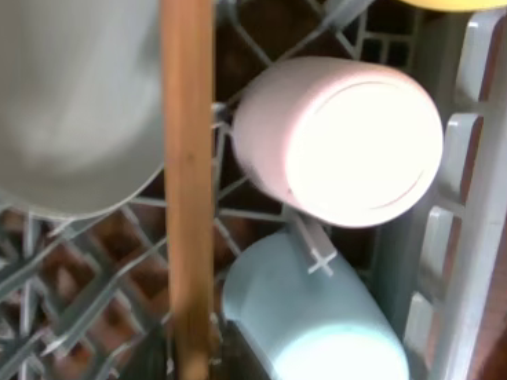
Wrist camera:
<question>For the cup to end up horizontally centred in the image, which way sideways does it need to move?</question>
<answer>Left.</answer>
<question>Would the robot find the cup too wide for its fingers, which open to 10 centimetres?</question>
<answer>No.</answer>
